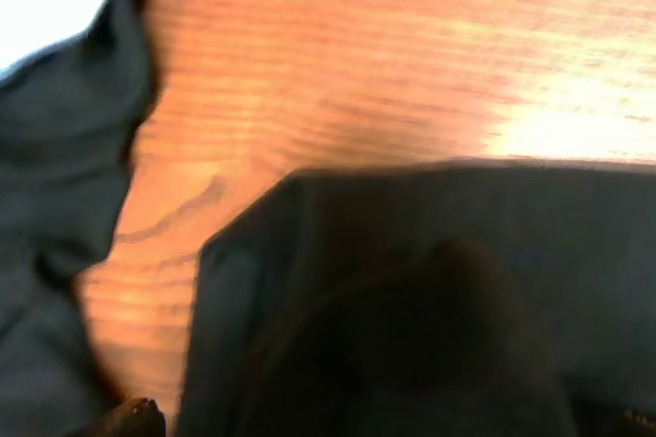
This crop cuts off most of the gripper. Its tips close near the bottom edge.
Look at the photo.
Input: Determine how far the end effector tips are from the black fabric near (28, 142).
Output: Close to 127 millimetres.
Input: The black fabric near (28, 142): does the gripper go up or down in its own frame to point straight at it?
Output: Shift up.
